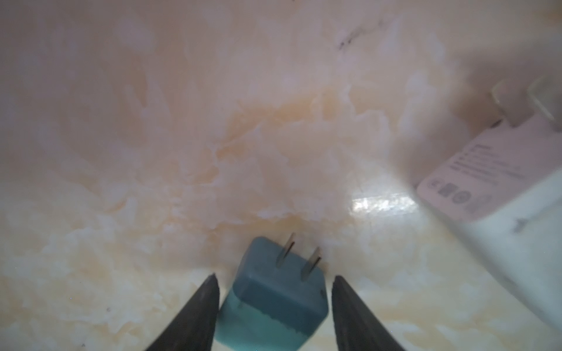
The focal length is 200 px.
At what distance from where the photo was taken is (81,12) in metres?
0.08

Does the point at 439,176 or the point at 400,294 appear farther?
the point at 400,294

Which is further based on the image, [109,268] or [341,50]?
[109,268]

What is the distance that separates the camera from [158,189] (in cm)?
10.2

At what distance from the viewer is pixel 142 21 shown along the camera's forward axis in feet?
0.26

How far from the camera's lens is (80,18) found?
3.27 inches

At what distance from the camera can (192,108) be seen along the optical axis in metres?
0.09

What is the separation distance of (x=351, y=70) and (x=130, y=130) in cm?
10.3

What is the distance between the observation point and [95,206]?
110 millimetres

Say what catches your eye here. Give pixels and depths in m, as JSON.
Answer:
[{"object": "teal plug", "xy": [275, 300], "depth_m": 0.081}]

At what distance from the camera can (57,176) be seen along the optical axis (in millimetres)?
107

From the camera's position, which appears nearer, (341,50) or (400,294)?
(341,50)

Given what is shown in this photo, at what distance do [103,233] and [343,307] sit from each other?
13.4cm

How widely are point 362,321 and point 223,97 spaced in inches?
3.75

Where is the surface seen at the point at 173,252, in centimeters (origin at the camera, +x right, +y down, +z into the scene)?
(-5.8, 4.2, 11.3)

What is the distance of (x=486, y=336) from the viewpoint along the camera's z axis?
0.343 feet

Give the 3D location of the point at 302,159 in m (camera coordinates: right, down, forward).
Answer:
(0.013, -0.007, 0.089)

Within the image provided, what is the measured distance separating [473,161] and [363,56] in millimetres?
54
